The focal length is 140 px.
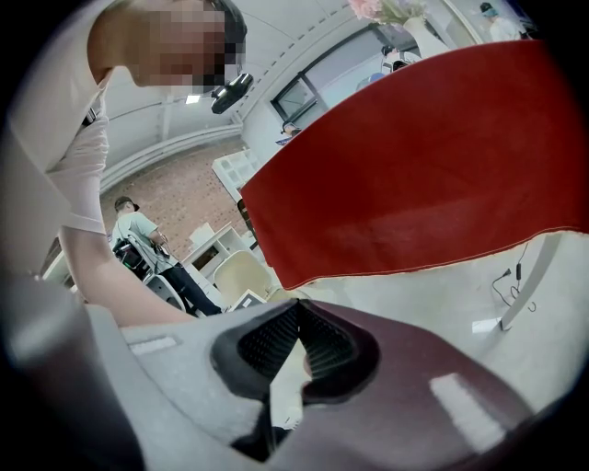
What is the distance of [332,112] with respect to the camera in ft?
0.484

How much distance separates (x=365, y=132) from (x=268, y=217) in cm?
26.7

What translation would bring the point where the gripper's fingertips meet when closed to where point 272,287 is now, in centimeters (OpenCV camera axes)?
(-10.4, 19.5, 47.8)

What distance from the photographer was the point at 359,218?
21.0cm

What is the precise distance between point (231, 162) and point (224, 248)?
1829 millimetres

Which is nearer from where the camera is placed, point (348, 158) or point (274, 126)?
point (348, 158)

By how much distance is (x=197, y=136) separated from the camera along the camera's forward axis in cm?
201.6

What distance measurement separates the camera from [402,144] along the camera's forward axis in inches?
4.94

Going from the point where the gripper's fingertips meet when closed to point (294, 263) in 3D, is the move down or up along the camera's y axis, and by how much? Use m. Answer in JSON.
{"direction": "down", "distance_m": 0.034}

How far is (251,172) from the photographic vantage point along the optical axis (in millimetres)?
2910

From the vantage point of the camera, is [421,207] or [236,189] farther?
[236,189]

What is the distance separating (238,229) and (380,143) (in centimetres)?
292.6

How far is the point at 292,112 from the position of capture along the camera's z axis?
258.9cm

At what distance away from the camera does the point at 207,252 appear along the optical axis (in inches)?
86.58

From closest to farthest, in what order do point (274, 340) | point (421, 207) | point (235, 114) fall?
point (274, 340) < point (421, 207) < point (235, 114)

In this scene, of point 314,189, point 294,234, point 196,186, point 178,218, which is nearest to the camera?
point 314,189

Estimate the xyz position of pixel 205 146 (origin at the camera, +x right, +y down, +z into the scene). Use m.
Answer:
(-2.011, -1.852, 2.427)

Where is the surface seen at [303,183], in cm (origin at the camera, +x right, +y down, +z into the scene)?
(0.9, -8.3, 23.4)

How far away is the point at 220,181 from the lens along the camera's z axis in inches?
102.38

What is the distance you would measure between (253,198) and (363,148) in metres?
0.271

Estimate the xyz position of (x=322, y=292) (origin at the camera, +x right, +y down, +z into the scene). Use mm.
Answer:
(177, 441, 937)

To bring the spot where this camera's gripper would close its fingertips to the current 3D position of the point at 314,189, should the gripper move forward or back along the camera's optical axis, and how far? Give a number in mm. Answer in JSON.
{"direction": "forward", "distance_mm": 120}

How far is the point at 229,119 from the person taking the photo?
8.747ft

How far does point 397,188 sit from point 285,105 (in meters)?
3.738

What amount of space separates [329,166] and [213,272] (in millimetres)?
2583

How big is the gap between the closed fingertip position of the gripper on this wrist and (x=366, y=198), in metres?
0.168

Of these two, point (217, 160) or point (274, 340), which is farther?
point (217, 160)
